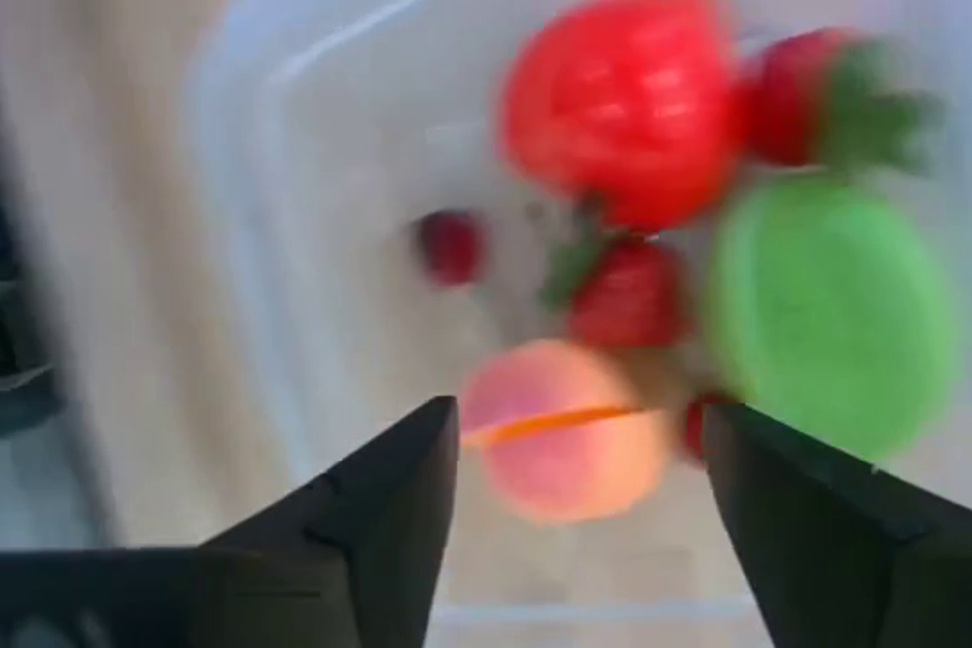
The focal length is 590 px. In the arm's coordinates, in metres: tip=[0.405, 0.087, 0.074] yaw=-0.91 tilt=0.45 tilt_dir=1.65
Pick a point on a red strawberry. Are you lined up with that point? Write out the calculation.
Red strawberry: pixel (625, 314)
Spot straight below the gripper: (655, 367)
Offset right in the picture ≈ -0.007 m
Offset up in the picture ≈ 0.014 m
Picture right, in the arm's axes = (cos(yaw), sin(yaw)) = (cos(-0.91), sin(-0.91)) = (0.614, -0.790)
Picture up, in the arm's axes = (-sin(yaw), cos(yaw)) = (0.790, 0.614)
Move = offset right × picture right + offset up × picture up = -0.007 × (0.614, -0.790) + 0.014 × (0.790, 0.614) = (0.007, 0.014) m
New position = tip + move = (0.405, 0.087) + (0.007, 0.014) = (0.412, 0.101) m
Length of the move = √(0.007² + 0.014²) = 0.016 m
Lined up (within 0.02 m)? 0.016 < 0.02, so yes
